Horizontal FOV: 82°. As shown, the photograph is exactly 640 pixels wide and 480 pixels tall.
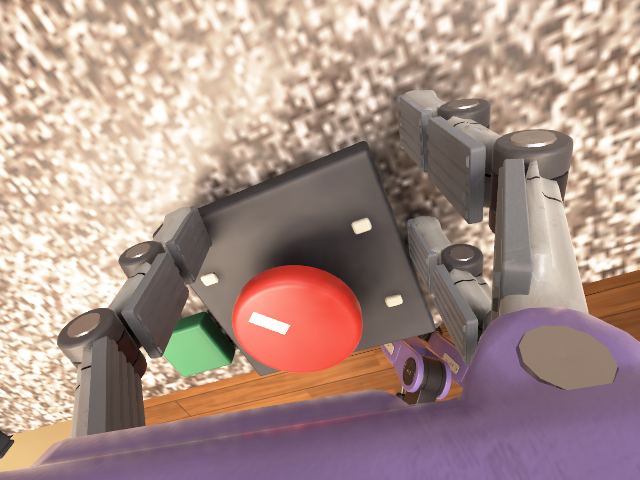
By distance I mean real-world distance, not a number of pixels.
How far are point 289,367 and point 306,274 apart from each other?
0.165ft

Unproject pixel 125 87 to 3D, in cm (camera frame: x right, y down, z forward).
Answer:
(-7.7, -6.1, 14.5)

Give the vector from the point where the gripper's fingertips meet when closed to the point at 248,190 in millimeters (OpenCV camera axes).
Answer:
(-25, -15, 15)

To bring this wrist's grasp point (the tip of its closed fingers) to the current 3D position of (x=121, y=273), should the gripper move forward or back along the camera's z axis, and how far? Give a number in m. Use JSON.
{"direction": "forward", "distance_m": 0.048}

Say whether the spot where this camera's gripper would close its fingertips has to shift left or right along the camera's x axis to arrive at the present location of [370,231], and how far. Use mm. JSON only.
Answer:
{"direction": "right", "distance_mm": 29}

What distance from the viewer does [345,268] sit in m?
0.171

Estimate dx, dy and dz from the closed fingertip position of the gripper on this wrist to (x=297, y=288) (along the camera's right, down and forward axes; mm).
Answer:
(-2, 26, -6)

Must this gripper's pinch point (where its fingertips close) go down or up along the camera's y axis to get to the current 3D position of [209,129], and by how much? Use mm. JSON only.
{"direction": "up", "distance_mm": 39}

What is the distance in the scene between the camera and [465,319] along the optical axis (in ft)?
0.363

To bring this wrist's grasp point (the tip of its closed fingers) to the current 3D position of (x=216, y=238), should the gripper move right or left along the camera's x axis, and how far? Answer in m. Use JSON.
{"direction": "left", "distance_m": 0.040}

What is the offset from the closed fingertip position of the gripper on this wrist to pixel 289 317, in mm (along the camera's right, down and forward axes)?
(-5, 39, 2)

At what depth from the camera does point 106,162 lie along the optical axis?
0.532 ft

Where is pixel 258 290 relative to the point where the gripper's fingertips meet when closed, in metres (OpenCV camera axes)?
(-0.017, 0.027, -0.004)

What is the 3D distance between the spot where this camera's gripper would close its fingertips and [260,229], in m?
0.025

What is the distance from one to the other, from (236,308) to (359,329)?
51mm

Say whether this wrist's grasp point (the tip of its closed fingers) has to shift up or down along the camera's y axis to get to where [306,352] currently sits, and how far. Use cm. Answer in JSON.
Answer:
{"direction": "down", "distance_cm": 5.6}

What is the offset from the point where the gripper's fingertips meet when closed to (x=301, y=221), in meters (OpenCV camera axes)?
(-0.001, -0.001, 0.013)

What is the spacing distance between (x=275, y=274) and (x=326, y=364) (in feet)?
0.165

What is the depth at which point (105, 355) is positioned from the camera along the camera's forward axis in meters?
0.088

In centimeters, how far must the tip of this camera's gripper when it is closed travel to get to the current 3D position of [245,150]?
4.1
